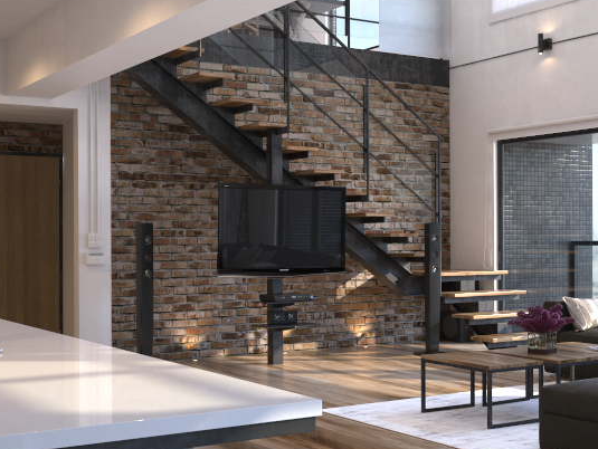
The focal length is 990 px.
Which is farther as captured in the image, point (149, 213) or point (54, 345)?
point (149, 213)

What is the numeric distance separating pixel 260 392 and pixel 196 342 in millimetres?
6713

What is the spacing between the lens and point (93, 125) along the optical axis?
8.52m

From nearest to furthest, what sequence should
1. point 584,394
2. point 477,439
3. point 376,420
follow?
1. point 584,394
2. point 477,439
3. point 376,420

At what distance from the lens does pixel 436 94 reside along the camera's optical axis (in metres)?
10.3

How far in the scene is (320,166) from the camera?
961 cm

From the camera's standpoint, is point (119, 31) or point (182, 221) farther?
point (182, 221)

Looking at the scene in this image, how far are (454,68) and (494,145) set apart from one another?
106 cm

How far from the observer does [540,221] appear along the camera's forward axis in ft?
30.5

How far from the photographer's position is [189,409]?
2.10 metres

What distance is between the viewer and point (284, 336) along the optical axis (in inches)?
369

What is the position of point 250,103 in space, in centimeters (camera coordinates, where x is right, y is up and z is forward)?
(-39, 100, 829)

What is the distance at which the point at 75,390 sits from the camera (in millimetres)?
2397

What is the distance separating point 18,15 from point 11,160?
2903 mm

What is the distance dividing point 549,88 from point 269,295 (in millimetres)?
3307

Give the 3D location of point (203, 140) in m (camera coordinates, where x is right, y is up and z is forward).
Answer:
(-0.84, 0.76, 9.01)

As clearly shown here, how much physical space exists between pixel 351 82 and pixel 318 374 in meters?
2.60

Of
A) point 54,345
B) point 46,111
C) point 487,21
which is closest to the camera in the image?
point 54,345

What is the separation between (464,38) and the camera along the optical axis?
402 inches

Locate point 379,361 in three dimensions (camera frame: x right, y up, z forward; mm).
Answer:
(698, -1186, 8538)

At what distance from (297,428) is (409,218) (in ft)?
26.4

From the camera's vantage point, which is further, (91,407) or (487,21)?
(487,21)

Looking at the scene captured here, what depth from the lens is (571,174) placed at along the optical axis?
896 cm
